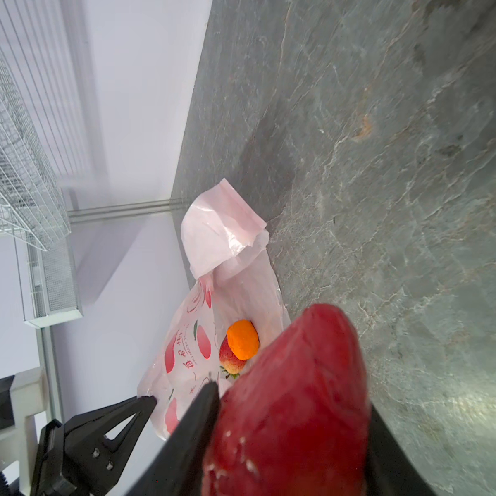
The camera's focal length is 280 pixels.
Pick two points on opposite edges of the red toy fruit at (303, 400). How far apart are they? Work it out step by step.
True size: about 4.3 cm
Edge pixels: (221, 400), (368, 400)
Size in pixels = 368 - 221 = 147 px
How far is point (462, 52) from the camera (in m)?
0.15
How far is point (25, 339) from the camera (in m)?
0.72
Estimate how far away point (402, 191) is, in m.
0.19
